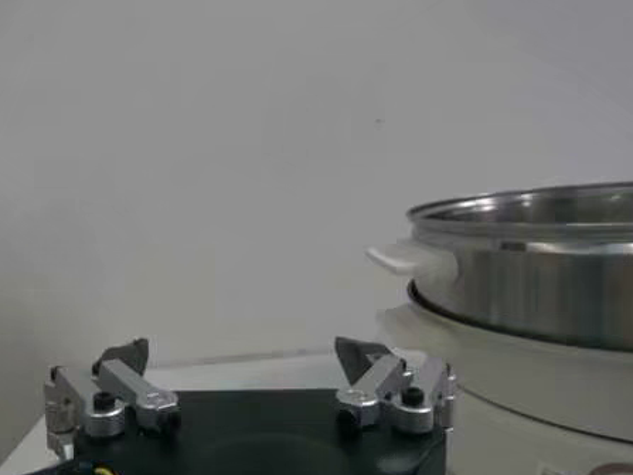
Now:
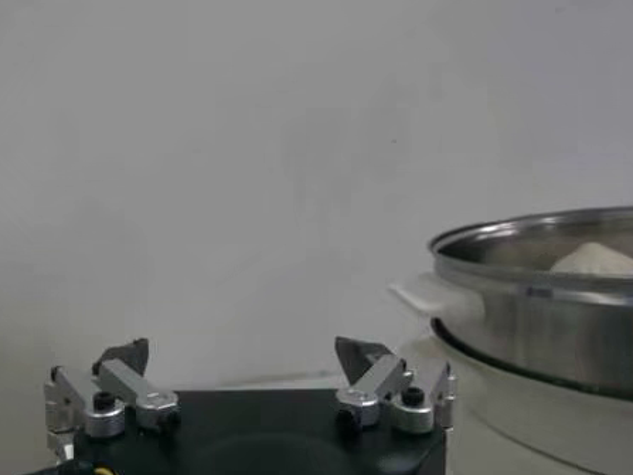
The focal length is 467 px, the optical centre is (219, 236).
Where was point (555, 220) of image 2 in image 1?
[532, 197]
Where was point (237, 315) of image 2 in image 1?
[218, 292]
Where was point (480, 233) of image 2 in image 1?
[458, 208]
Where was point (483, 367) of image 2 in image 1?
[457, 326]
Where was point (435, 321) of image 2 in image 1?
[411, 284]
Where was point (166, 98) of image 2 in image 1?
[153, 70]
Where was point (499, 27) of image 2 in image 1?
[486, 10]
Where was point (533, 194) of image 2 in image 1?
[515, 178]
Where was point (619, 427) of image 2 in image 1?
[585, 378]
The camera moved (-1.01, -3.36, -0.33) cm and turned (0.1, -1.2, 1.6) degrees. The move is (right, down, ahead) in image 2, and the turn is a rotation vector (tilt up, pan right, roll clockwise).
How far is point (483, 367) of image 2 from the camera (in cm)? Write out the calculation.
Match in image 1: (457, 326)
Lens distortion: small
With the camera's turn undone = (457, 326) rotated by (-0.1, 1.2, -1.6) degrees = (472, 321)
Parallax in y = 321 - 367 = -46 px
Pixels from centre = 321 - 236 = 85 px
Depth = (focal length * move down - pixels from centre * move ahead) / parallax = (467 * (-3.36) - 85 * (-0.33)) / (-46) = (-1569.12 - (-28.05)) / (-46) = -1541.07 / (-46) = 33.5 cm
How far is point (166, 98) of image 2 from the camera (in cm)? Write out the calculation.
Match in image 1: (153, 70)
Lens distortion: small
With the camera's turn undone = (153, 70) rotated by (-0.1, 1.2, -1.6) degrees = (158, 73)
Parallax in y = 73 - 98 = -25 px
Pixels from centre = 73 - 236 = -163 px
Depth = (focal length * move down - pixels from centre * move ahead) / parallax = (467 * (-3.36) - (-163) * (-0.33)) / (-25) = (-1569.12 - 53.79) / (-25) = -1622.91 / (-25) = 64.9 cm
